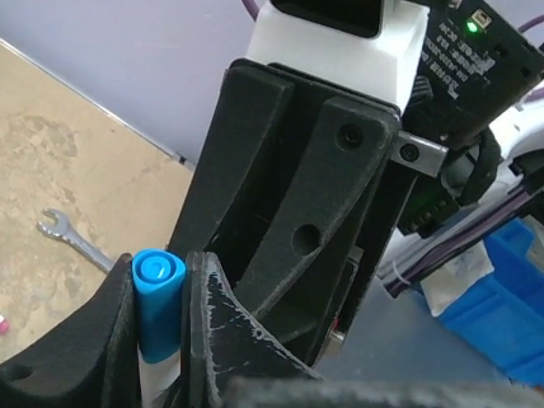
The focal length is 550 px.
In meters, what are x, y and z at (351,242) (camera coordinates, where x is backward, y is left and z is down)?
(-0.179, -0.024, 0.012)

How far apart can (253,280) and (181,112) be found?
630mm

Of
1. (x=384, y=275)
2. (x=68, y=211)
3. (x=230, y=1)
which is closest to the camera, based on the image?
(x=68, y=211)

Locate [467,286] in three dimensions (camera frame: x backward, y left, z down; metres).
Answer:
(-0.863, -0.286, 0.121)

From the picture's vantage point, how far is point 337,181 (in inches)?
6.47

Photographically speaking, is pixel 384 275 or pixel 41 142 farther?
pixel 384 275

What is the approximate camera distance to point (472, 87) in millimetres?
233

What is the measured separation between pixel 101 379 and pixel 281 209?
98mm

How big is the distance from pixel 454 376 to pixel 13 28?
2.606 feet

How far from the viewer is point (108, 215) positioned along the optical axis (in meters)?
0.59

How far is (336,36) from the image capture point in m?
0.18

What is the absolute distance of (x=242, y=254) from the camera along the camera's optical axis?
0.573 ft

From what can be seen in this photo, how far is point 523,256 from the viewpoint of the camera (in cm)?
103.3

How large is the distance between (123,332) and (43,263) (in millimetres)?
443

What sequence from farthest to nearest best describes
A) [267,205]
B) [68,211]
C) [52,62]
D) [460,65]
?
[52,62] > [68,211] > [460,65] > [267,205]

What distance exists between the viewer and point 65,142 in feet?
2.02

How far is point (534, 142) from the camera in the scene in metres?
0.41

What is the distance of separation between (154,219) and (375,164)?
1.655 feet

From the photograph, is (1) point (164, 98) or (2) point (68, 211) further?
(1) point (164, 98)

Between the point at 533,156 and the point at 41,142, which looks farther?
the point at 41,142

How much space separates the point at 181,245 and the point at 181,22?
0.58m

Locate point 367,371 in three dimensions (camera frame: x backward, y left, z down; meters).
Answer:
(-0.706, -0.115, 0.206)

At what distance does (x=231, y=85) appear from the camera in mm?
175
